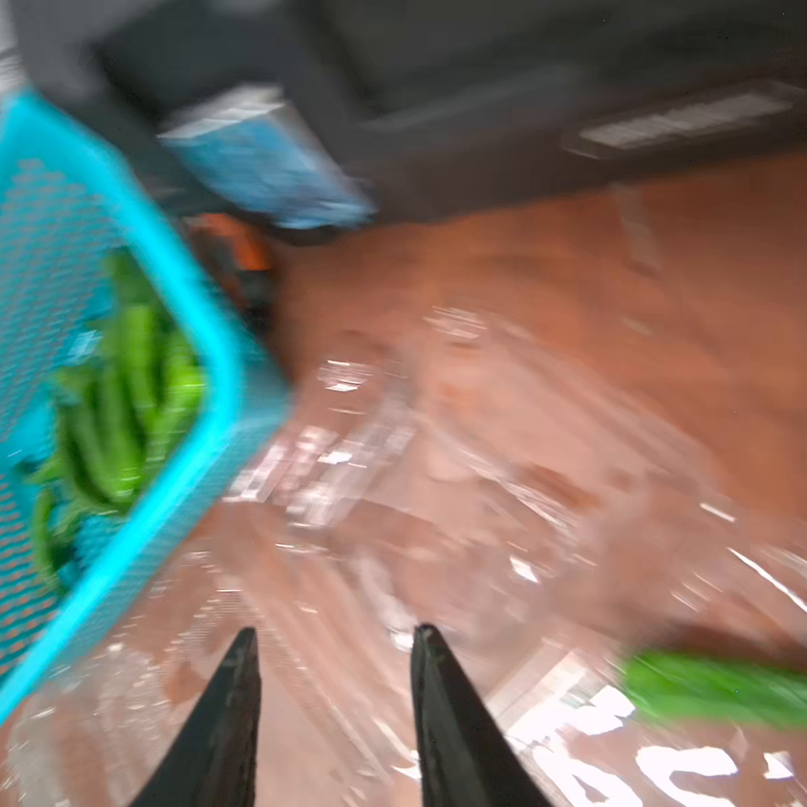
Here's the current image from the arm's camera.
1. Horizontally, is the gripper on the left of the pepper at (674, 684)? True or false?
True.
2. If the goal is to close the gap to the pepper at (674, 684), should the gripper travel up or down in the image?
Down.
